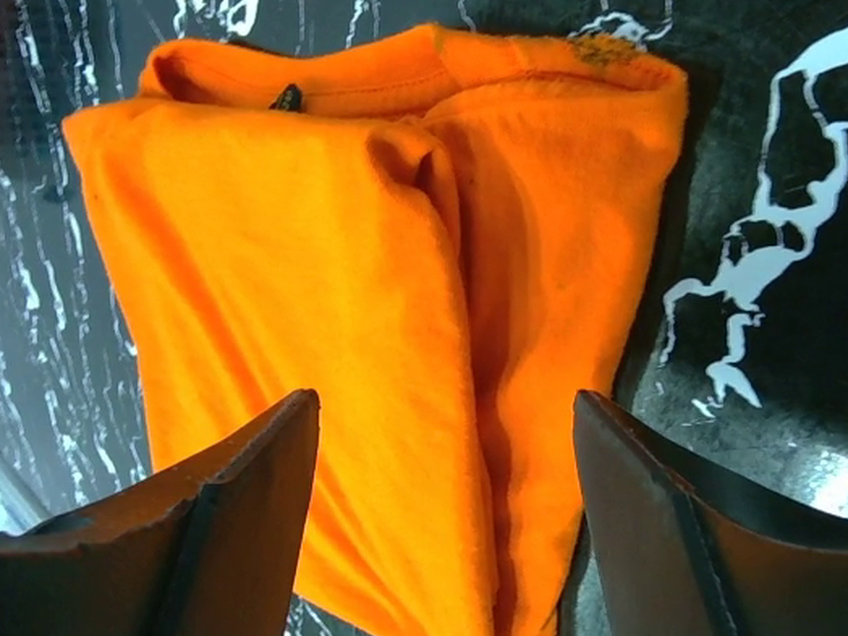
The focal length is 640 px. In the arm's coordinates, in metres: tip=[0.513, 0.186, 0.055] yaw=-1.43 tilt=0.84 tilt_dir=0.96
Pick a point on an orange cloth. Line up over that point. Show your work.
Orange cloth: pixel (421, 246)
Going straight down, the gripper lands at: (518, 359)
Error right in the image ≈ -0.014 m
Error up in the image ≈ 0.033 m
Image right, in the arm's axes = (cos(yaw), sin(yaw)) = (cos(-1.43), sin(-1.43)) = (0.140, -0.990)
Image up, in the arm's axes = (-sin(yaw), cos(yaw)) = (0.990, 0.140)
Move = error right · image right + error up · image up = -0.014 · (0.140, -0.990) + 0.033 · (0.990, 0.140) = (0.031, 0.018) m
New position = tip + move = (0.513, 0.186) + (0.031, 0.018) = (0.544, 0.204) m
Length of the move = √(0.031² + 0.018²) = 0.036 m
Lined up before moving (within 0.02 m)? 0.036 ≥ 0.02, so no
